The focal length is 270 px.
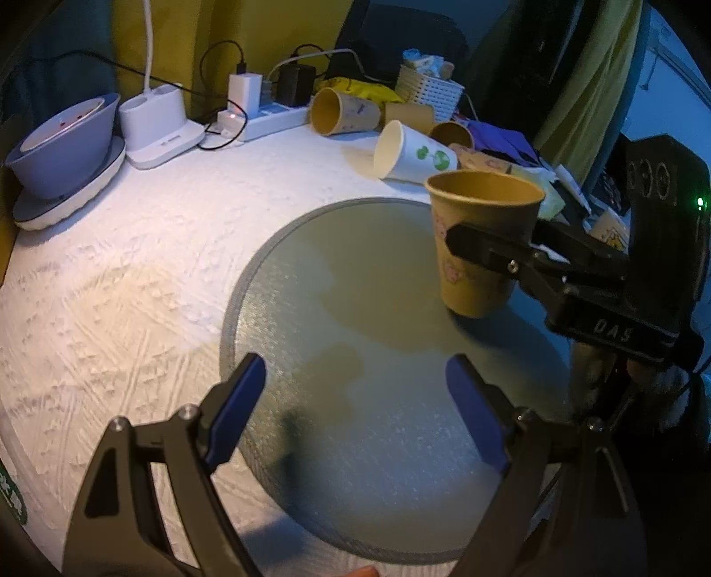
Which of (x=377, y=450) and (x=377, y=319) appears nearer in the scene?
(x=377, y=450)

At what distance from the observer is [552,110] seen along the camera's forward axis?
0.653m

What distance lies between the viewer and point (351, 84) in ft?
1.133

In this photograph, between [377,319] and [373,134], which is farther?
[373,134]

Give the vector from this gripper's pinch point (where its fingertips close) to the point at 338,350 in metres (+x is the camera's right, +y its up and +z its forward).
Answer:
(-0.008, -0.003, 0.030)

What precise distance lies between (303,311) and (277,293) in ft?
0.071

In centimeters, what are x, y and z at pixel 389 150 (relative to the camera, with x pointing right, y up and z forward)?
(4.0, 15.4, 27.5)

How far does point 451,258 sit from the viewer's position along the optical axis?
0.150 meters

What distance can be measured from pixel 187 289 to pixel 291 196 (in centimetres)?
13.0

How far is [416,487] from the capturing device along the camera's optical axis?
0.391ft

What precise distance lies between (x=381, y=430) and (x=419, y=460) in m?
0.030

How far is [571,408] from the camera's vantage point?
168 millimetres

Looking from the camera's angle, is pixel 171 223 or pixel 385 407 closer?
pixel 385 407

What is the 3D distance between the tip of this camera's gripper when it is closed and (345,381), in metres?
0.027

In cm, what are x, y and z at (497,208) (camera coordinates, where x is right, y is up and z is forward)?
(6.9, 3.8, 11.3)

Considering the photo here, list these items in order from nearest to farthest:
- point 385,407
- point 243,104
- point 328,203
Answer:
point 385,407
point 328,203
point 243,104

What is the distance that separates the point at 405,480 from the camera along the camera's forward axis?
0.396 ft

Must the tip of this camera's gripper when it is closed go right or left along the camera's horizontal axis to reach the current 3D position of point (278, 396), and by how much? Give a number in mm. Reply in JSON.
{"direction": "left", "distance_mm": 40}

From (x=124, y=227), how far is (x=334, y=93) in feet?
1.015

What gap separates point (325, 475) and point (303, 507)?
0.074 feet

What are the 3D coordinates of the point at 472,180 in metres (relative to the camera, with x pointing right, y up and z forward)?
(0.083, 0.074, 0.166)

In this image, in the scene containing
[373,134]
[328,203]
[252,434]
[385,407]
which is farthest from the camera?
[373,134]

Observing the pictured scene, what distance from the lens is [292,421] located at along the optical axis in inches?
5.08

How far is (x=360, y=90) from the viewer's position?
0.348 m

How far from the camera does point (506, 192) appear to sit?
15.6cm

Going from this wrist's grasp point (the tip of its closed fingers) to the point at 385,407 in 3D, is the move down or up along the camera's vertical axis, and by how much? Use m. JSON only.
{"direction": "down", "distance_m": 0.034}

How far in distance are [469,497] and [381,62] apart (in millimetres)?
679
